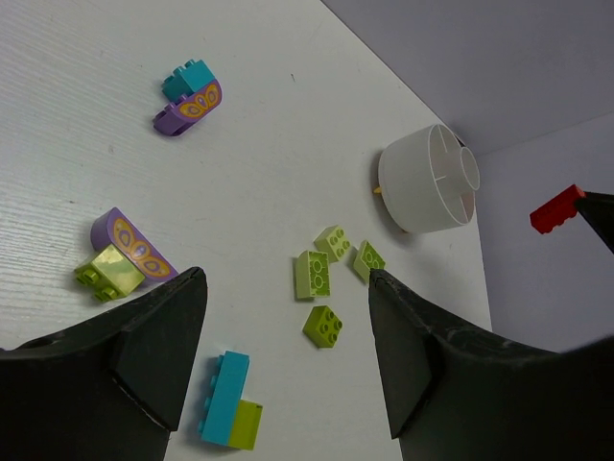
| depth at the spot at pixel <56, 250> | 10 inches |
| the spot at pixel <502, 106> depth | 30 inches |
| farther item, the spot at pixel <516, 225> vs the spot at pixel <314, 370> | the spot at pixel <516, 225> |
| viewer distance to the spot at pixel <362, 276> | 19 inches |
